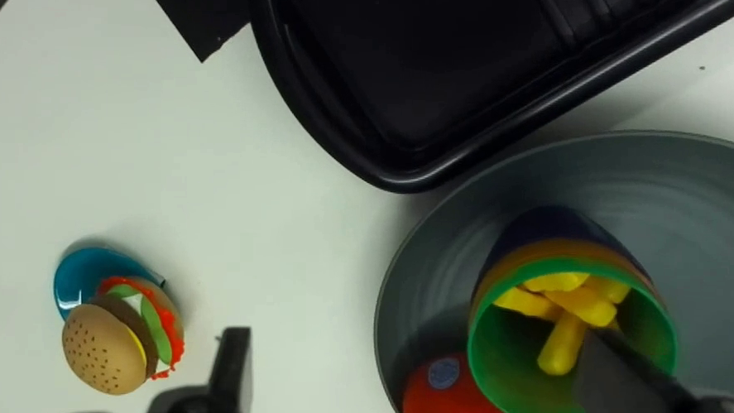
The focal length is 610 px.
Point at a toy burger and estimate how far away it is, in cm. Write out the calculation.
Location: (104, 347)
Endpoints: (65, 356), (176, 310)
Size in the image = sqrt((176 - 65)^2 + (356 - 310)^2) = 120 px
True size ≈ 7.9 cm
Depth = focal length * true size / size in the image = 610 * 7.9 / 120 = 40.2 cm
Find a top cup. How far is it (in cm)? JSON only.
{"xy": [520, 389], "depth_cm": 27.3}
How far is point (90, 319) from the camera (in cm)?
39.9
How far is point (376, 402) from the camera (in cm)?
44.2
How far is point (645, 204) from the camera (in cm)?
32.0
